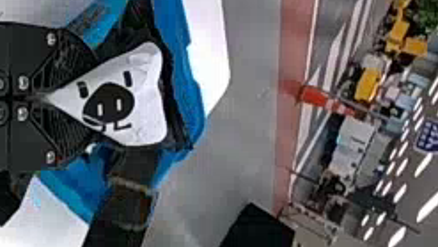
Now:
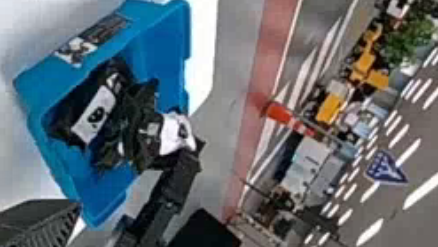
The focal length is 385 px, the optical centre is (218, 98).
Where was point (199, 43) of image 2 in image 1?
[201, 27]
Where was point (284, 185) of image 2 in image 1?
[332, 169]
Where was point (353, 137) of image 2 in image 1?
[397, 111]
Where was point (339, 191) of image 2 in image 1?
[390, 167]
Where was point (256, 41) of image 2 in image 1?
[278, 26]
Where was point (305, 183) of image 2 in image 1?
[354, 165]
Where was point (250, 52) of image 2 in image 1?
[274, 37]
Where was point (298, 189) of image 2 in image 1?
[347, 171]
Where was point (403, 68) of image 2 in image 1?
out of view
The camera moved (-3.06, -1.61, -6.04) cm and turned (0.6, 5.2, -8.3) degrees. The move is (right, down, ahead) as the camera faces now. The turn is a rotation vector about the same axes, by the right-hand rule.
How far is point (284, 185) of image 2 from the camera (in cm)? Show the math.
Same point in image 1: (332, 169)
Lens distortion: small
With the camera's turn undone = (332, 169) rotated by (-0.6, -5.2, 8.3) degrees = (284, 185)
Parallax in x = 284 − 284 = 0 px, too small to triangulate
Depth ≈ 851.6 cm
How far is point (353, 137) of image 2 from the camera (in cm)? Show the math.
Same point in image 1: (397, 111)
Lens distortion: small
With the camera's turn undone = (397, 111) rotated by (-0.6, -5.2, 8.3) degrees = (352, 137)
Parallax in x = 352 − 353 = -1 px, too small to triangulate
Depth ≈ 946.7 cm
